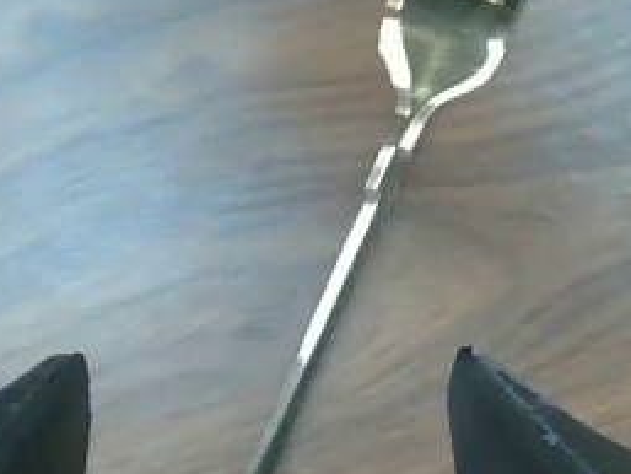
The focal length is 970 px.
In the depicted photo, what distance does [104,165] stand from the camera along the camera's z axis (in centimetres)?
22.0

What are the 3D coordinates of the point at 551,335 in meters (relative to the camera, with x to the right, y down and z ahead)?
(0.054, 0.023, 0.224)

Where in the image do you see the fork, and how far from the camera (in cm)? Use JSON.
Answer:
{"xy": [381, 182], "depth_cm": 21.5}

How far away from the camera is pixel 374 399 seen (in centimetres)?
23.6

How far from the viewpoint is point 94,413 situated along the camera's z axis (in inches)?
9.70

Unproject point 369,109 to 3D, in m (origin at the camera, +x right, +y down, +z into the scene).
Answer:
(0.011, -0.027, 0.208)

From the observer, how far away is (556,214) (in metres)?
0.213

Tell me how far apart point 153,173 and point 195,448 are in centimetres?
7.5

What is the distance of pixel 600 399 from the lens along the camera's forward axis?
229mm

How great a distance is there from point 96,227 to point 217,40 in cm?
5.4

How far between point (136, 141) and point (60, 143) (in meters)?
0.018

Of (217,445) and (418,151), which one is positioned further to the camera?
(217,445)

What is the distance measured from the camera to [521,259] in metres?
0.218

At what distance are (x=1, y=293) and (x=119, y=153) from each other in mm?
50

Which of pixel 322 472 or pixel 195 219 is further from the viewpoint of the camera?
pixel 322 472

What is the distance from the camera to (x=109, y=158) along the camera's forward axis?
219 millimetres

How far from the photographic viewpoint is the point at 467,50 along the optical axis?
0.661 feet

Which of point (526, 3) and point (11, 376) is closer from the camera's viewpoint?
point (526, 3)
